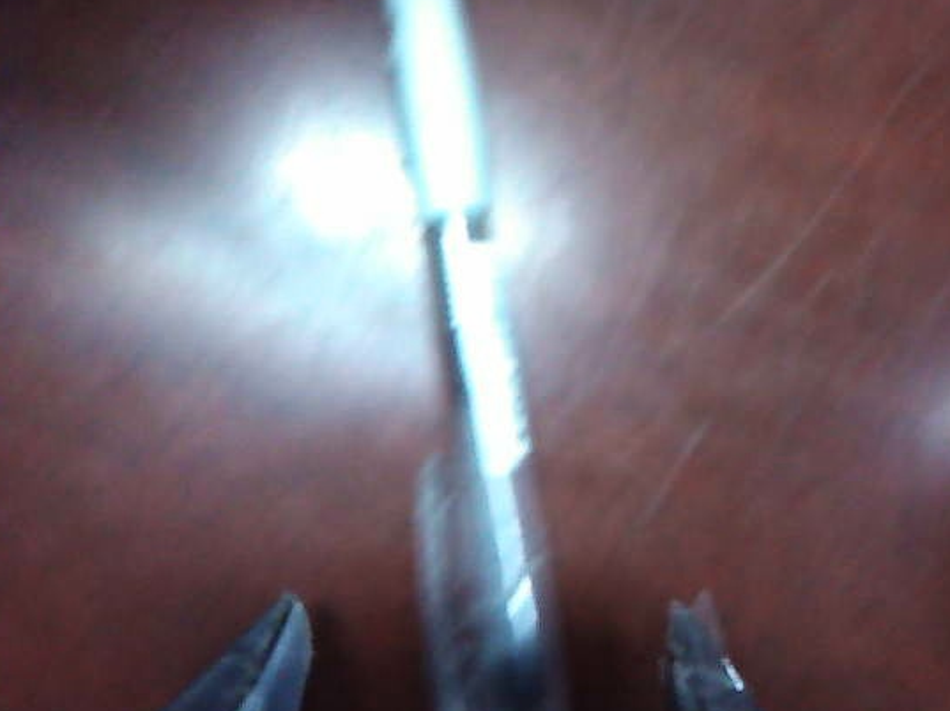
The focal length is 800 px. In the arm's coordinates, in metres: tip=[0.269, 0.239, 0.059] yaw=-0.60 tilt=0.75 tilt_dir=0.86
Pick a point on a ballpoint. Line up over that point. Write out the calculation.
Ballpoint: pixel (467, 420)
Going straight down, the gripper lands at: (481, 601)
Error right in the image ~ -0.003 m
Error up in the image ~ 0.025 m
Image right, in the arm's axes = (cos(yaw), sin(yaw)) = (cos(-0.60), sin(-0.60)) = (0.825, -0.565)
Image up, in the arm's axes = (-sin(yaw), cos(yaw)) = (0.565, 0.825)
Move = error right * image right + error up * image up = -0.003 * (0.825, -0.565) + 0.025 * (0.565, 0.825) = (0.012, 0.022) m
Target = tip + move = (0.269, 0.239) + (0.012, 0.022) = (0.281, 0.261) m
Distance to move = sqrt(0.012**2 + 0.022**2) = 0.025 m
Lined up to begin with (within 0.02 m)? 0.025 >= 0.02, so no
